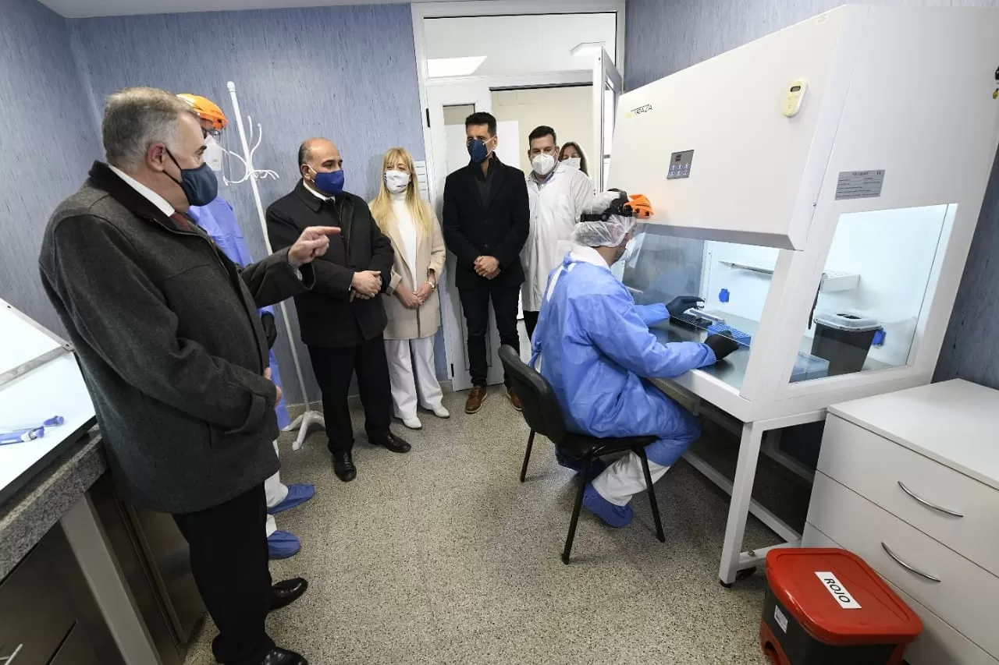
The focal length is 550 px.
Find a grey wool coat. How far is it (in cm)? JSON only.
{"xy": [168, 344], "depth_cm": 129.1}
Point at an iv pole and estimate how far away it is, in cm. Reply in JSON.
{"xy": [295, 354], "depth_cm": 307.4}
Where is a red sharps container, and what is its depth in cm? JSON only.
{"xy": [831, 612], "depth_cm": 154.2}
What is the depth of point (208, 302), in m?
1.415
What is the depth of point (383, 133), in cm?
317.7
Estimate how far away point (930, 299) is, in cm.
181.0
